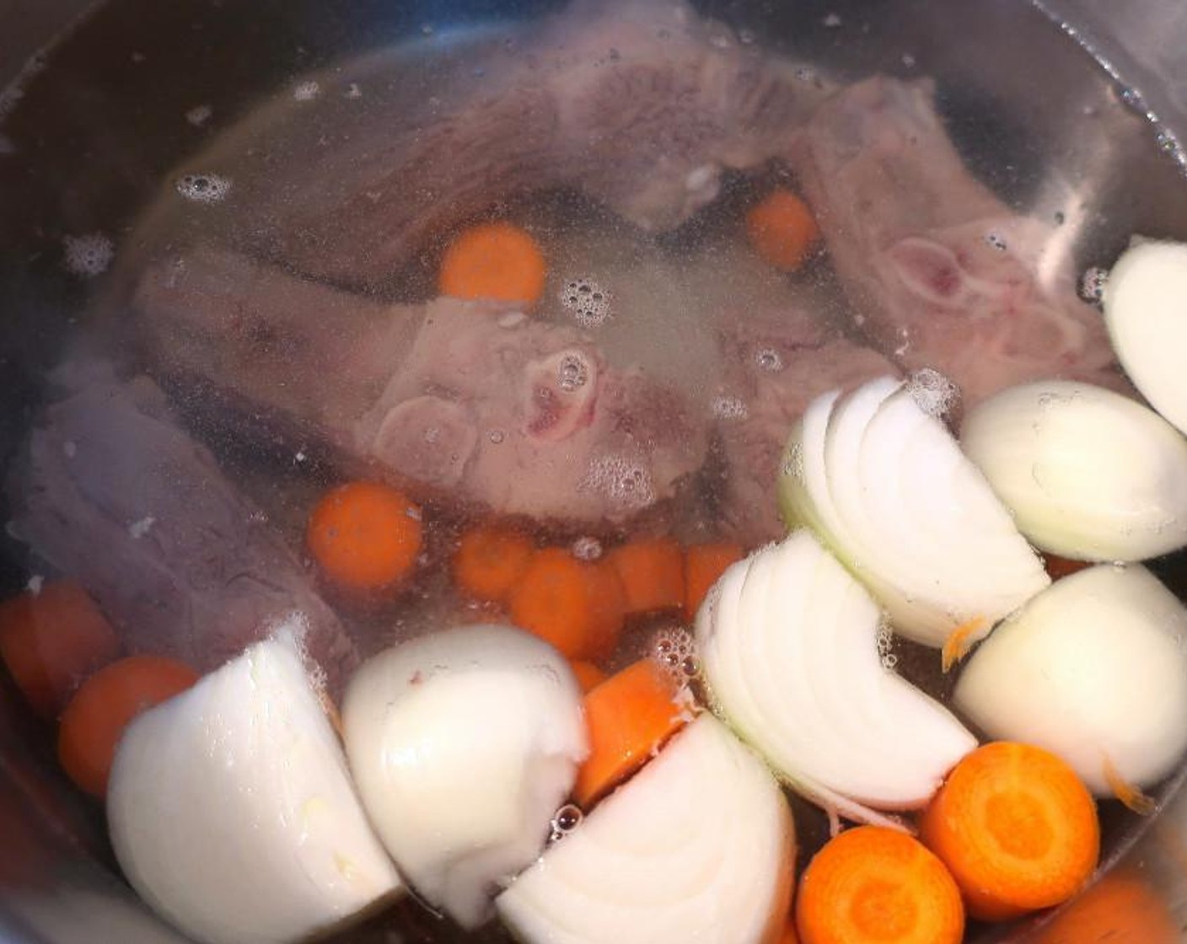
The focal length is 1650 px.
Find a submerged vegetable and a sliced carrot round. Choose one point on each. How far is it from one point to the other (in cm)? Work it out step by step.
Submerged vegetable: at (463, 758), depth ≈ 30.8 cm
Sliced carrot round: at (1012, 829), depth ≈ 31.5 cm
Gap across the image ≈ 10.6 cm
Depth gap = 31.5 - 30.8 = 0.7 cm
Straight-line distance = √(gap across the image² + depth gap²) = √(10.6² + 0.7²) = 10.6 cm
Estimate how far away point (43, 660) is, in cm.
34.6
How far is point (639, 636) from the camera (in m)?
0.345
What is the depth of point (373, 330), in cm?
37.7
